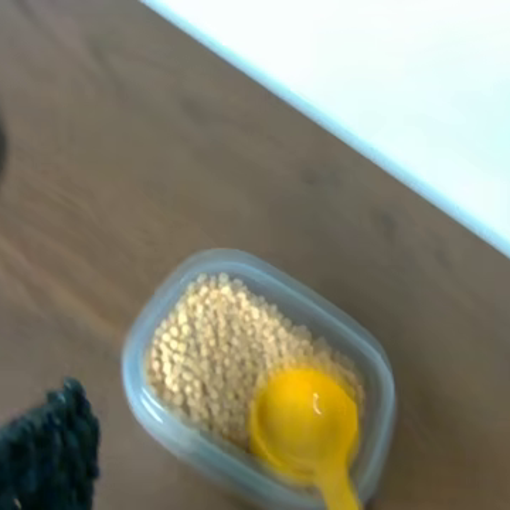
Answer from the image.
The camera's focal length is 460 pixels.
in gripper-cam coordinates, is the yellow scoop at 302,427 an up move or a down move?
down
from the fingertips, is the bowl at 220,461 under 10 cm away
no
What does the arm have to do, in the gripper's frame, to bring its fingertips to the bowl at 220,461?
4.6 cm to the left, 12.3 cm down, 9.6 cm forward
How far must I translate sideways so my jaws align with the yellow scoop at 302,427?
0.5 cm to the left
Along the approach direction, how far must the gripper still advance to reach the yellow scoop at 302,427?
13.4 cm
